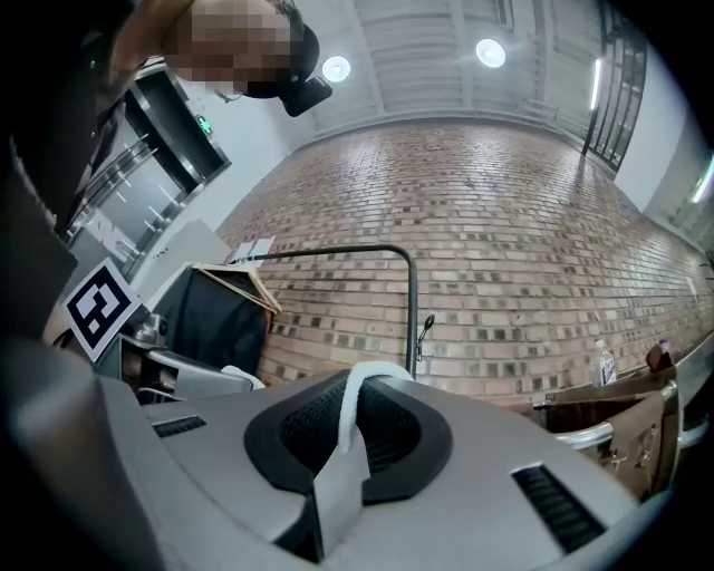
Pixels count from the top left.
I'd like the distance from the camera to pixel 322,369. Round it.
About 0.60 m.

Find the bent black rail. Give the pixel, then the depth in m.
368,248, 0.58 m

